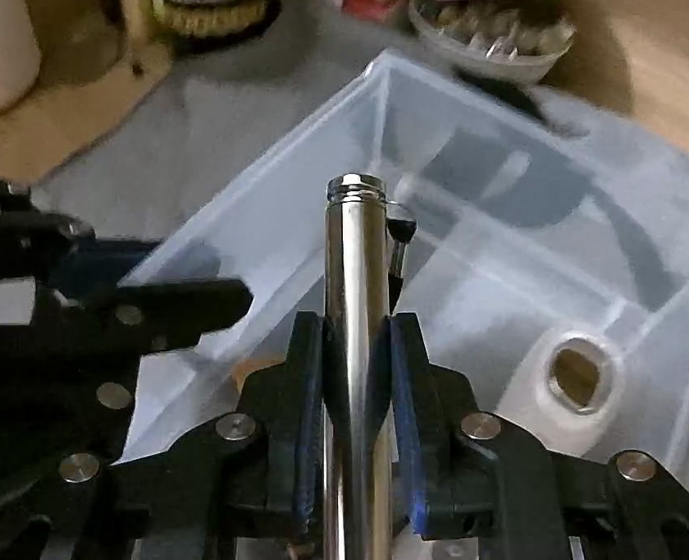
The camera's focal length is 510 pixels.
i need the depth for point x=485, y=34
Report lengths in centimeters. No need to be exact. 26 cm.
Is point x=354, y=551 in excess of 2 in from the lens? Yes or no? Yes.
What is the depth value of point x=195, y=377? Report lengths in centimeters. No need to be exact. 20 cm.
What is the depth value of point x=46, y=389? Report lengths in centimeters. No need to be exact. 9 cm.
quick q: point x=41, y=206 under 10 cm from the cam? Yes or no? No.
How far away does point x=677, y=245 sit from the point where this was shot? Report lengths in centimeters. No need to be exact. 16 cm.
